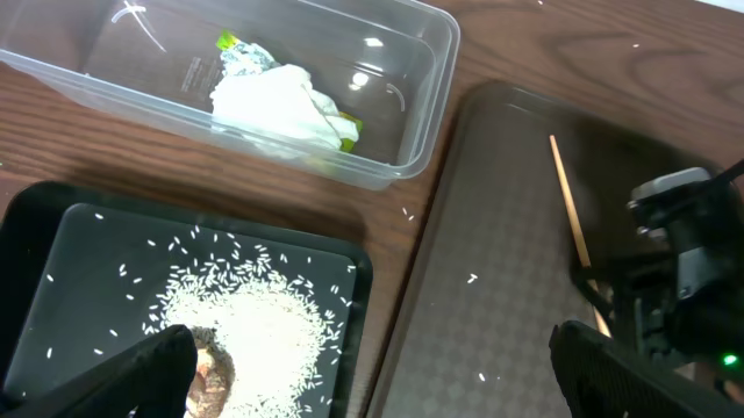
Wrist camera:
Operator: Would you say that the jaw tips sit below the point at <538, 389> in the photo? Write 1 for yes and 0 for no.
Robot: 0
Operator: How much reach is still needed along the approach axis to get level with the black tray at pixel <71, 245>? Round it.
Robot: 19 centimeters
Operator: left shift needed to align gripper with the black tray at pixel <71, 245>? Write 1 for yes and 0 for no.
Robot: 1
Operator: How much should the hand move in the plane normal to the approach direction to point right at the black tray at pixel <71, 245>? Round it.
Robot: 25 centimeters left / 9 centimeters down
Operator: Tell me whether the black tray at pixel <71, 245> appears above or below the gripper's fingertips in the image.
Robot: above
